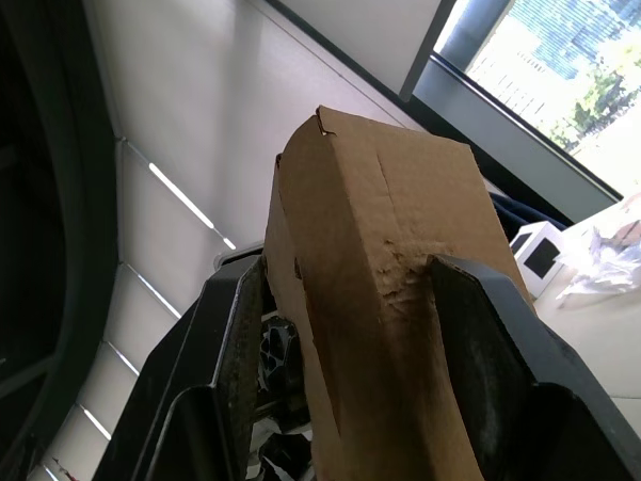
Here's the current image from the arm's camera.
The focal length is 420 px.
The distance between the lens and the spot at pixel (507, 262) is 120 mm.
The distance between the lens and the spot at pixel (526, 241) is 638 mm.
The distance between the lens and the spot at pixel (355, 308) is 92 mm.
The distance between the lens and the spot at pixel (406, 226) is 101 mm.
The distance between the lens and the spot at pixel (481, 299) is 73 mm.
